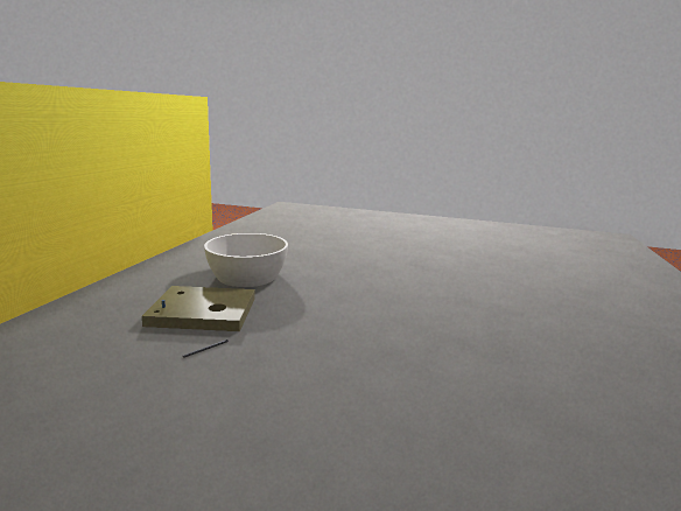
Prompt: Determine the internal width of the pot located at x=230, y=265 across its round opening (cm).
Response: 14.1

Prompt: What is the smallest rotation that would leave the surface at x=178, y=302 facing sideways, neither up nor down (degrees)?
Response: 90

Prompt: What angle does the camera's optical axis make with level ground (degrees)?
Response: 18

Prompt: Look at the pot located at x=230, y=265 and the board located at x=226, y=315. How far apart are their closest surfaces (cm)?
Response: 3.4

